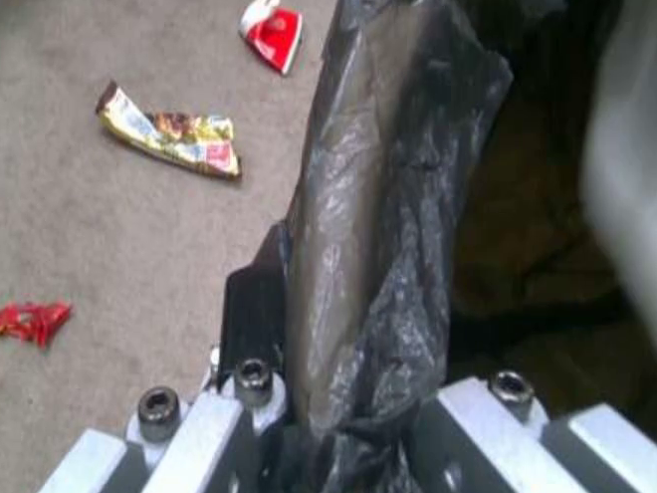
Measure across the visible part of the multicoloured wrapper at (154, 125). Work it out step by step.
True size ~ 18.9 cm
Edges: (96, 107), (235, 152)
Apparent size = sqrt((235 - 96)**2 + (152 - 107)**2) = 146 px
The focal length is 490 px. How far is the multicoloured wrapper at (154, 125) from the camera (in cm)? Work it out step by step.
Depth = focal length * true size / apparent size = 490 * 18.9 / 146 = 63.4 cm
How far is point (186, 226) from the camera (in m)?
0.591
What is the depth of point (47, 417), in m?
0.430
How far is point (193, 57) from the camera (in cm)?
79.4
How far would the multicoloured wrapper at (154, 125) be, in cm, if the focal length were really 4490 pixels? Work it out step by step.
Depth = focal length * true size / apparent size = 4490 * 18.9 / 146 = 581.2 cm
